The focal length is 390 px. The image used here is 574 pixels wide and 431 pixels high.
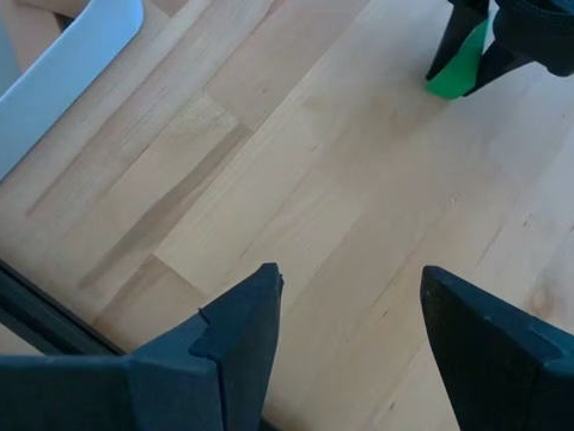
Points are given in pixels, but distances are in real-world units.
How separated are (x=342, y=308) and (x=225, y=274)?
0.084 meters

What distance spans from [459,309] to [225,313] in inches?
1.90

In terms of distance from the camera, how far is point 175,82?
27.0 cm

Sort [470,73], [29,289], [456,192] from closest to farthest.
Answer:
1. [29,289]
2. [470,73]
3. [456,192]

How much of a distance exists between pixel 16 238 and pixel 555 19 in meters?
0.320

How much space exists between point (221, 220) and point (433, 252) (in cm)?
15.4

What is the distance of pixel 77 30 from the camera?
0.703 feet

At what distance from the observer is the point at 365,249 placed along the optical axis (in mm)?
273

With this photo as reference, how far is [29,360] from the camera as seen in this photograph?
0.038 metres

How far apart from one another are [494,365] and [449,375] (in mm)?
20

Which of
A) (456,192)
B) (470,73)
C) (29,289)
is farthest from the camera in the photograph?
(456,192)

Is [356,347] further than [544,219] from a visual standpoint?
No

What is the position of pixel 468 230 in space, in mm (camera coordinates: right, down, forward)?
(137, 11, 282)

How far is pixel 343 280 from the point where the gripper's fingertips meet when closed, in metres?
0.165

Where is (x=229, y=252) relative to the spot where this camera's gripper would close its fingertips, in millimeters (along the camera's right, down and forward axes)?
(-57, 4, 156)

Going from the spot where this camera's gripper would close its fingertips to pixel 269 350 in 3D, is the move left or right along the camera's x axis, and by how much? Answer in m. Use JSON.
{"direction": "left", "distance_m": 0.022}

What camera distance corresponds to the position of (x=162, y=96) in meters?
0.268

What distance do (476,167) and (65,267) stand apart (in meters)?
0.296

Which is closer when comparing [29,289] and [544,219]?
[29,289]

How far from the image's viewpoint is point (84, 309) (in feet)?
0.828

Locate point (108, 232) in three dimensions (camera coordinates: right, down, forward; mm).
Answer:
(-115, 11, 258)

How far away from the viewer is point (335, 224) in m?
0.273

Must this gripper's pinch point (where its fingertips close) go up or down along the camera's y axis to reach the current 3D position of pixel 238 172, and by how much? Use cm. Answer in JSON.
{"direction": "up", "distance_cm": 4.9}

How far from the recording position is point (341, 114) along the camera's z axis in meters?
0.280

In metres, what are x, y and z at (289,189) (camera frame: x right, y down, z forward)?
(0.003, -0.018, 0.272)

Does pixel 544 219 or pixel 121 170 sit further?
pixel 544 219

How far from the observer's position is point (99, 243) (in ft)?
0.841
